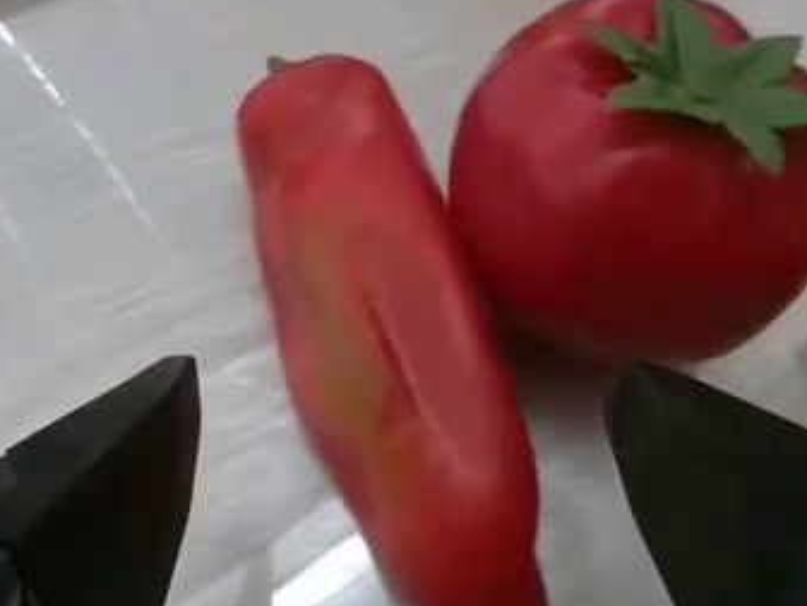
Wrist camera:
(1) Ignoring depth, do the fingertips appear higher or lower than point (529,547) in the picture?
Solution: higher
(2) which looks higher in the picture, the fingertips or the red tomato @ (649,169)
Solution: the red tomato @ (649,169)
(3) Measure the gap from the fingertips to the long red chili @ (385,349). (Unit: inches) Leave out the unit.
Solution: 1.2
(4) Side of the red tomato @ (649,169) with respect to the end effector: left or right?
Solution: right
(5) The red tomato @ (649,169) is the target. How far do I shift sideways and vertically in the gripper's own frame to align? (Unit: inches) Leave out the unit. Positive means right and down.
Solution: (1.6, -1.1)
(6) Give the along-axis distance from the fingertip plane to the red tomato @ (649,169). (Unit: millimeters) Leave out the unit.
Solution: 23
